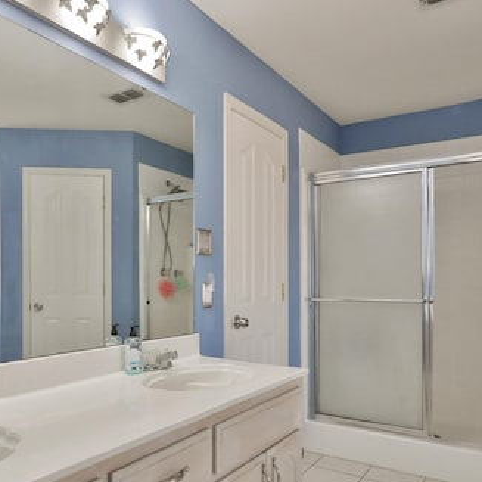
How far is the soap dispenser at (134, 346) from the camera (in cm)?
165.0
